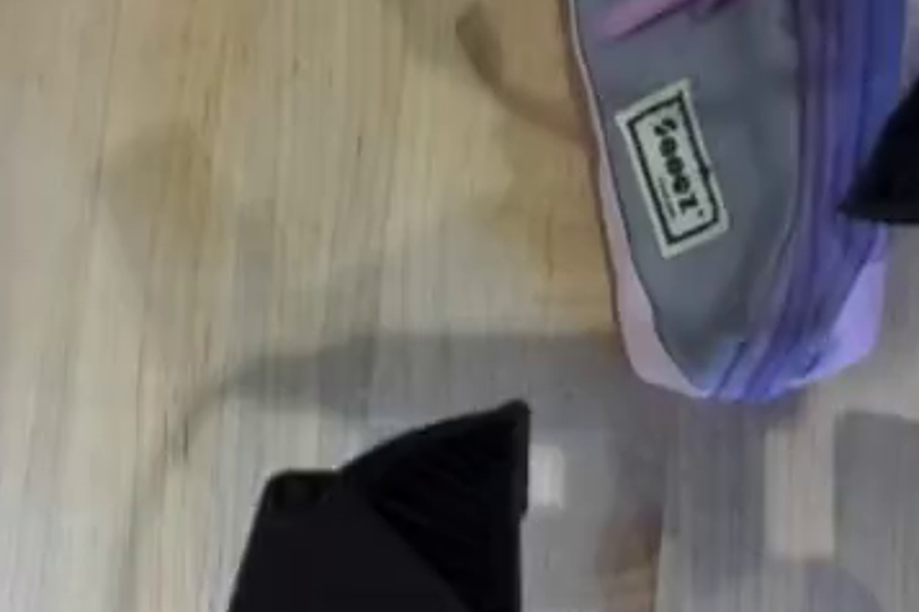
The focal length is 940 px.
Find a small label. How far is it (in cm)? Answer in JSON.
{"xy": [660, 119], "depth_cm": 23.4}
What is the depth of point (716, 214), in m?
0.229
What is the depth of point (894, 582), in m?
0.278
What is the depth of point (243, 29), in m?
0.295
